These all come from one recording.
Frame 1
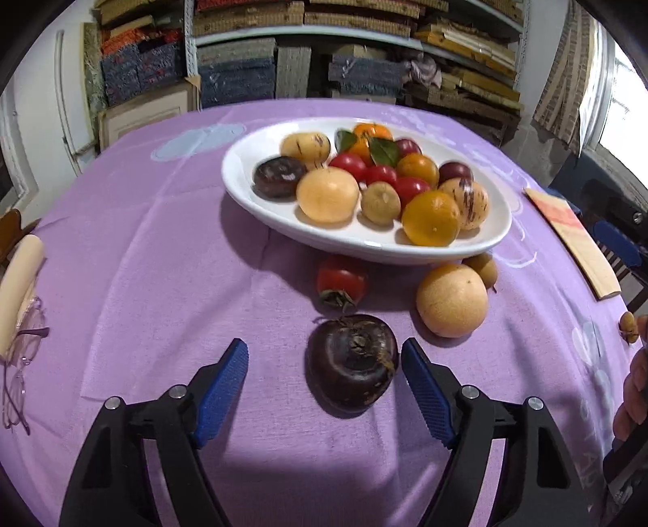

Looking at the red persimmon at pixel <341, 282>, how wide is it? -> Best guess: 27 millimetres.
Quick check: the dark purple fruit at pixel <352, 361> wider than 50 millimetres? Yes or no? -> No.
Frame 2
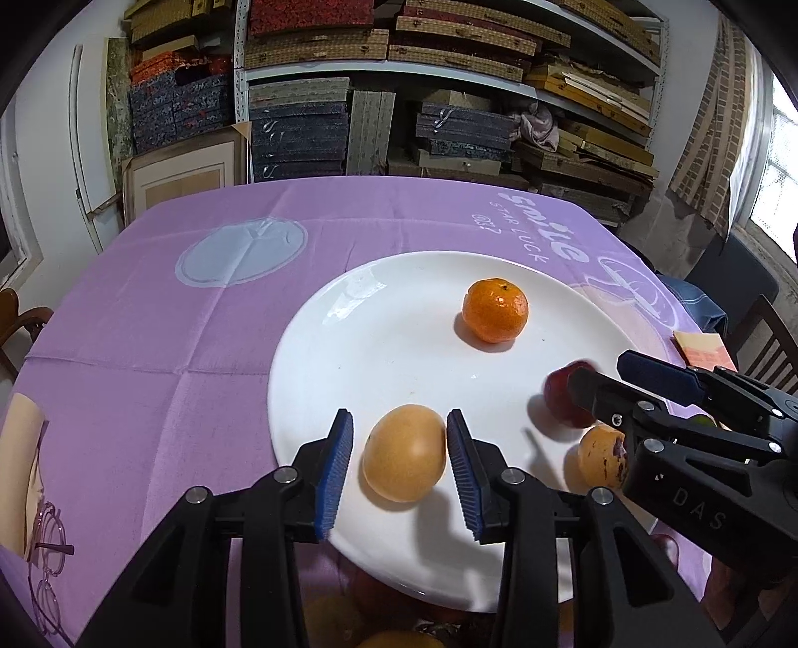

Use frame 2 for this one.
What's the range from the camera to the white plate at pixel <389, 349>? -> 209 millimetres, roughly.
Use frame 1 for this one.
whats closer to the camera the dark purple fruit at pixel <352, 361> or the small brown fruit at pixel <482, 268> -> I'd say the dark purple fruit.
